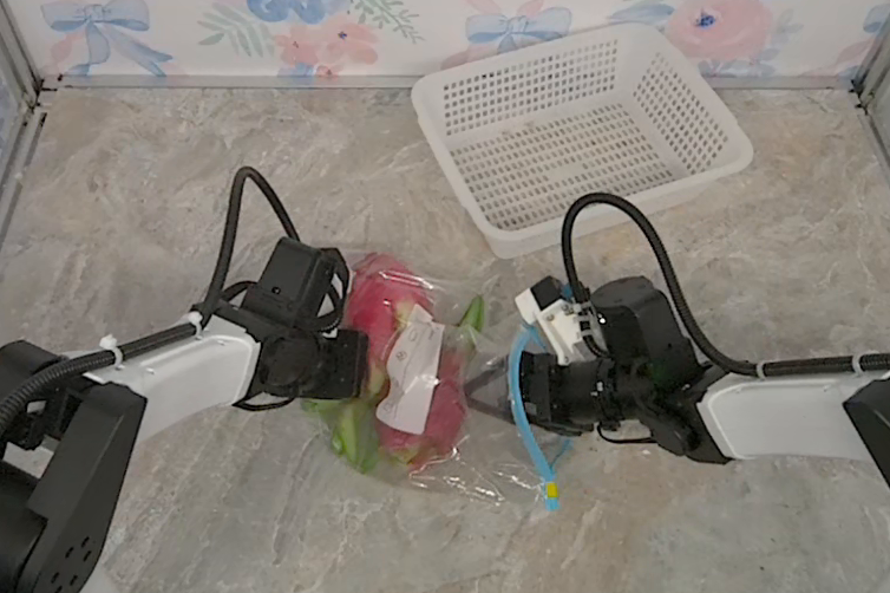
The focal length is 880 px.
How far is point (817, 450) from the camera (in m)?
0.595
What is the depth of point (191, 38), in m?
1.203
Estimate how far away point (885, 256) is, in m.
1.051
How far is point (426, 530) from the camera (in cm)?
85.5
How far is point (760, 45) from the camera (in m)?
1.215
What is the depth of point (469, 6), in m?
1.170
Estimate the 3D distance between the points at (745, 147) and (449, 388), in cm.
46.6
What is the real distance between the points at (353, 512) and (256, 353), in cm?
28.6
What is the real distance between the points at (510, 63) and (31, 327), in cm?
65.0
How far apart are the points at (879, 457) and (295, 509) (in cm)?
54.6
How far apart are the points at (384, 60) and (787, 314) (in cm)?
60.7
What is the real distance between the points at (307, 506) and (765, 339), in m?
0.530
